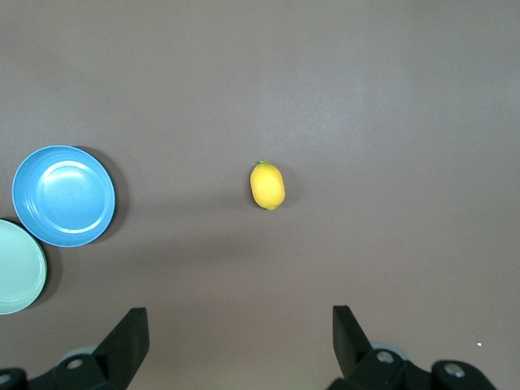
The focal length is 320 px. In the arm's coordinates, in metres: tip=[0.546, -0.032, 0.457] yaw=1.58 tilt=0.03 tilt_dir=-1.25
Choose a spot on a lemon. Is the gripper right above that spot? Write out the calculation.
Lemon: pixel (268, 188)
Going straight down, the gripper lands at: (261, 201)
Offset right in the image ≈ 0.014 m
Offset up in the image ≈ 0.024 m
Image right, in the arm's axes = (cos(yaw), sin(yaw)) = (cos(1.58), sin(1.58)) = (-0.009, 1.000)
Image up, in the arm's axes = (-sin(yaw), cos(yaw)) = (-1.000, -0.009)
Move = offset right × image right + offset up × image up = 0.014 × (-0.009, 1.000) + 0.024 × (-1.000, -0.009) = (-0.024, 0.014) m
Target = tip + move = (0.546, -0.032) + (-0.024, 0.014) = (0.522, -0.018) m
Length of the move = √((-0.024)² + 0.014²) = 0.028 m
Lined up (within 0.02 m)? 0.028 ≥ 0.02, so no
